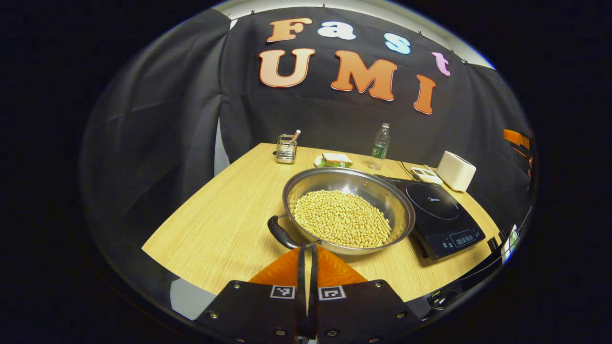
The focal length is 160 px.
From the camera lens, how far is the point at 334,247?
0.189 meters

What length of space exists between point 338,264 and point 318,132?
815 millimetres

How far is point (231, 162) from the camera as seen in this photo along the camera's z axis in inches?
35.86

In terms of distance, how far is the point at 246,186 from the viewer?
411 millimetres

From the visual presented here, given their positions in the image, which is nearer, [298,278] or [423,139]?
[298,278]

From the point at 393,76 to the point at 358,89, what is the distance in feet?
0.805

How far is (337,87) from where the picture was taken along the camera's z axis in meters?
0.675

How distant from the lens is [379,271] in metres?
0.202

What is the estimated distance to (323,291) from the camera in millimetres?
68

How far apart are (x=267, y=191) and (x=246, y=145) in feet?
2.132

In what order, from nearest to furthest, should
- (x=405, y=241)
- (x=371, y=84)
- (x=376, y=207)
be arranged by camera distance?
1. (x=405, y=241)
2. (x=376, y=207)
3. (x=371, y=84)

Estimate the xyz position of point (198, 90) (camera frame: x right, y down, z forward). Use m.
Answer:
(-0.581, -0.526, 0.532)

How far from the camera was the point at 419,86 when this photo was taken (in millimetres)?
549

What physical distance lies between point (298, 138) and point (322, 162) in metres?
0.352

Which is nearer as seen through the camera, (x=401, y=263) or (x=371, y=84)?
(x=401, y=263)

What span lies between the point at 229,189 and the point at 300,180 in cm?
20.8

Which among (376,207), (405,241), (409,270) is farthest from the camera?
(376,207)

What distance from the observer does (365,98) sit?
26.85 inches

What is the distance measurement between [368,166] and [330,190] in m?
0.358

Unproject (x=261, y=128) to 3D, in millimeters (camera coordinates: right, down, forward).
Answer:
(-283, -337, 871)

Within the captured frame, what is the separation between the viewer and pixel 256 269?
19.4 cm

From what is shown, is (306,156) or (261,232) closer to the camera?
(261,232)

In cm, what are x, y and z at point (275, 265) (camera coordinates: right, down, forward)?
(-2.6, 8.3, 10.3)
